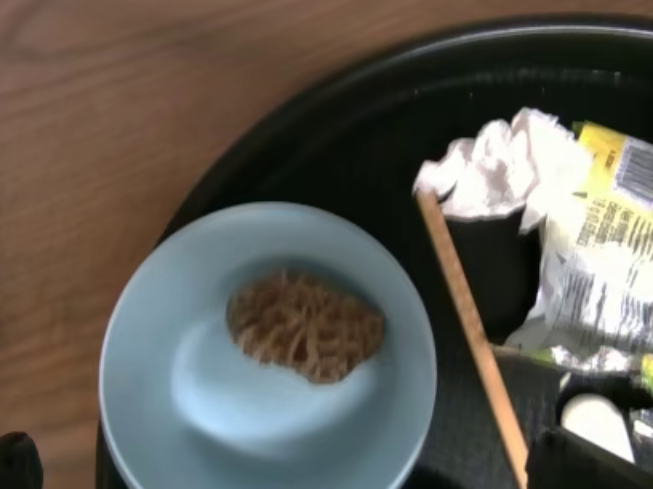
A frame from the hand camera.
The displacement from the fingertips to the light-blue small bowl at pixel (266, 457) in the end-effector frame is seven millimetres left, ninety-four millimetres down and ninety-two millimetres forward.
Measured from the camera, the wooden chopstick at pixel (514, 443) is two hundred four millimetres away.
With respect to the fingers, the wooden chopstick at pixel (514, 443) is located on the right.
